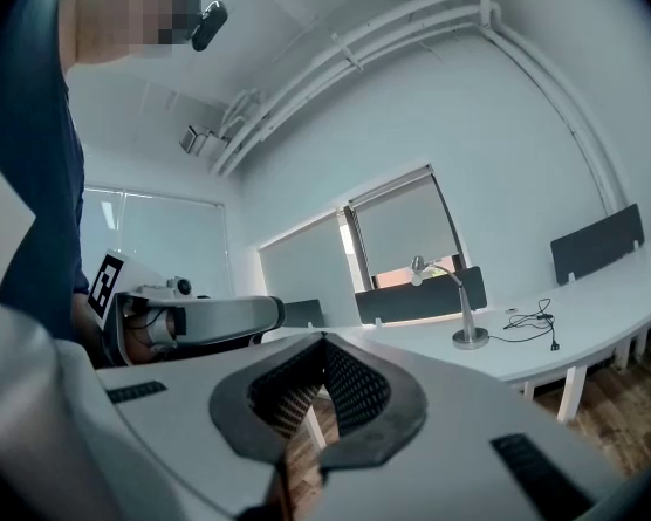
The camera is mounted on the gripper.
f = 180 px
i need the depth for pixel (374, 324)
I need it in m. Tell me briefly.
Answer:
Relative to the camera, pixel (374, 324) sits at a depth of 1.181 m.
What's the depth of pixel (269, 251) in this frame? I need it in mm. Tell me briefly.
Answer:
From where the picture was taken, pixel (269, 251) is about 2137 mm away.
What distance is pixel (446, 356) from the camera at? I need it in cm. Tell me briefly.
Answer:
Along the camera's viewing axis, pixel (446, 356) is 55.3 cm out.
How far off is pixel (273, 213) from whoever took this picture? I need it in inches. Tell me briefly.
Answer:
Along the camera's viewing axis, pixel (273, 213) is 73.4 in out.
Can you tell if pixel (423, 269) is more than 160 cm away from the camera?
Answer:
Nope
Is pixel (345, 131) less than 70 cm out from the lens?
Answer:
Nope
